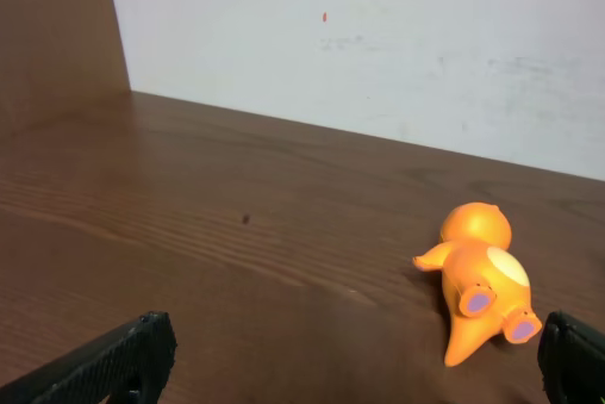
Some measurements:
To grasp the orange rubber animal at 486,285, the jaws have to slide right.
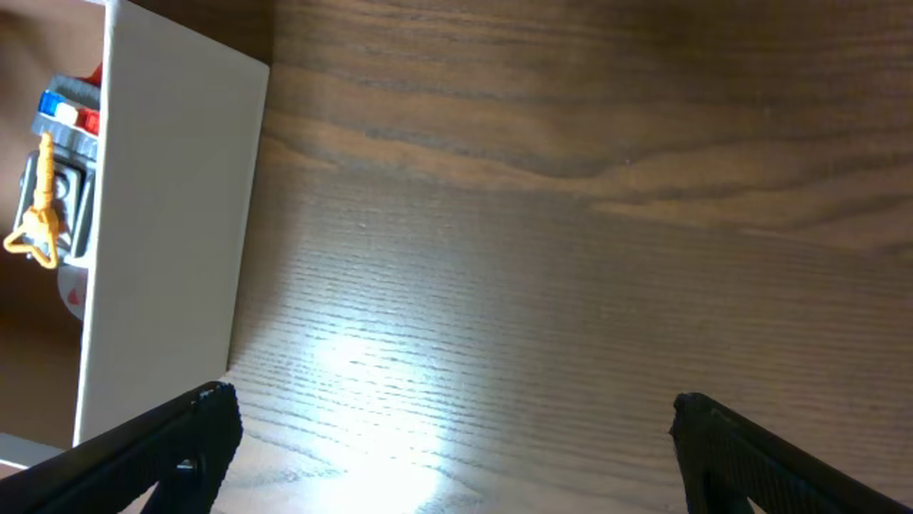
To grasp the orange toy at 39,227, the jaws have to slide left.
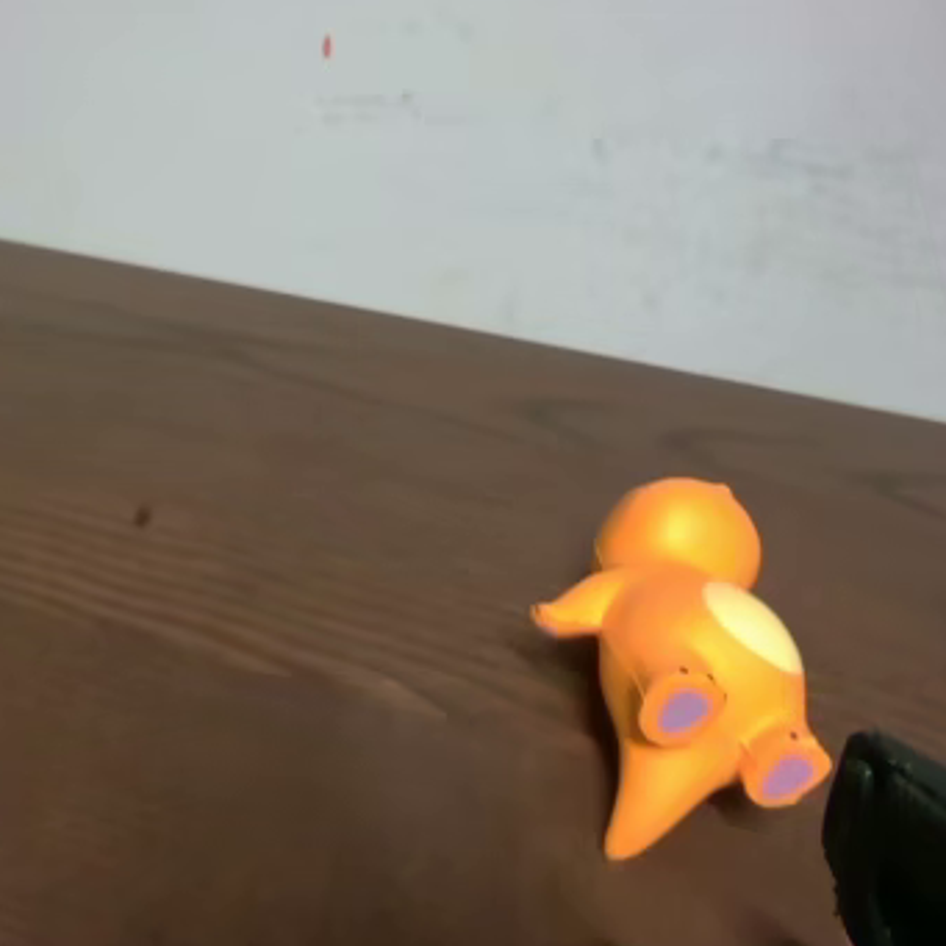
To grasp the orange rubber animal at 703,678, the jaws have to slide right.
